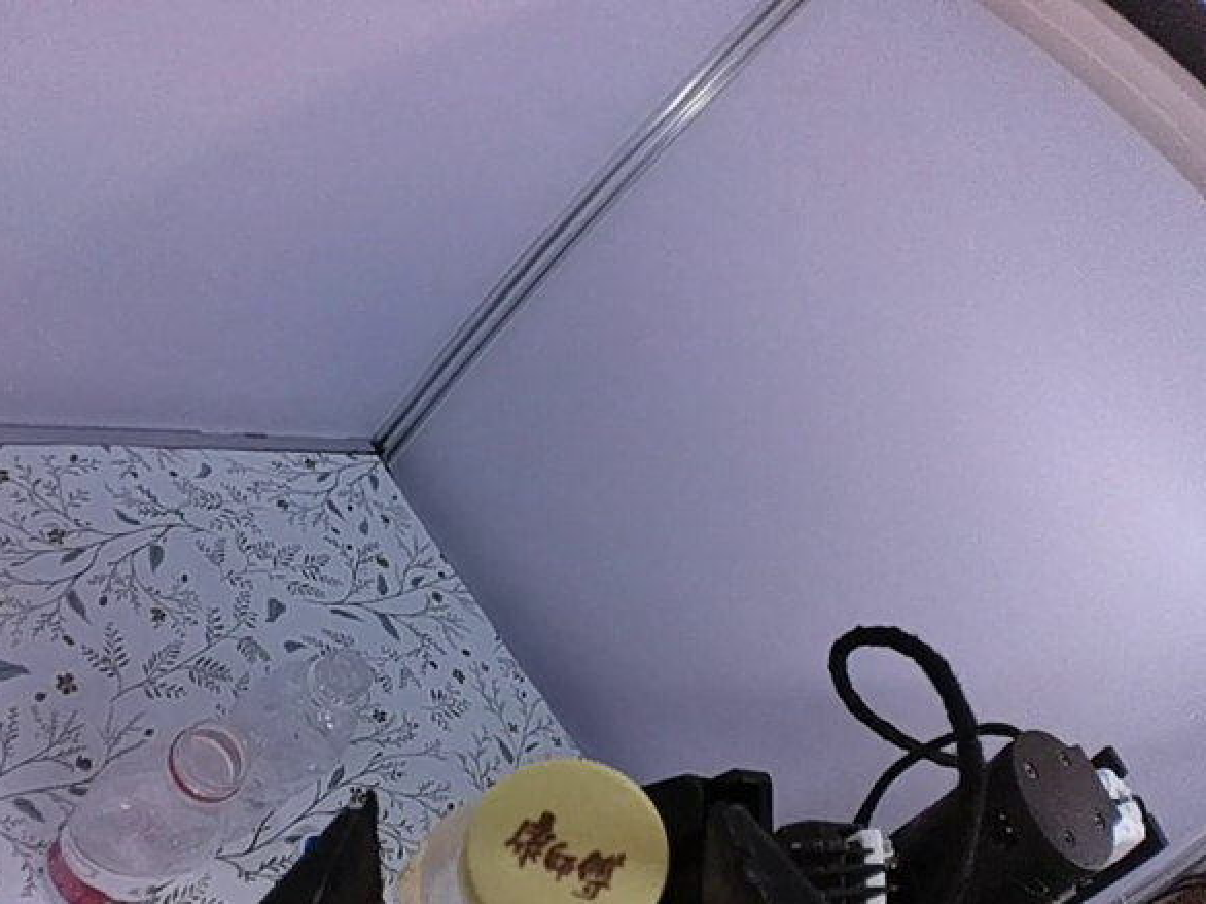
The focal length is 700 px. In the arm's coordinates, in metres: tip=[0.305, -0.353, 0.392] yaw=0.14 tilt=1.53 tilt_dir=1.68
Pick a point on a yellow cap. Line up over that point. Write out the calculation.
Yellow cap: at (564, 845)
Spot straight below the gripper: (542, 840)
Gap right in the image ≈ 0.002 m
Gap up in the image ≈ -0.001 m
Image right, in the arm's axes = (cos(yaw), sin(yaw)) = (cos(0.14), sin(0.14)) = (0.990, 0.140)
Image up, in the arm's axes = (-sin(yaw), cos(yaw)) = (-0.140, 0.990)
Move = gap right · image right + gap up · image up = 0.002 · (0.990, 0.140) + (-0.001) · (-0.140, 0.990) = (0.002, -0.001) m
Goal = tip + move = (0.305, -0.353) + (0.002, -0.001) = (0.307, -0.354) m
Distance to move = √(0.002² + (-0.001)²) = 0.002 m
Lined up already (within 0.02 m)? 0.002 < 0.02, so yes
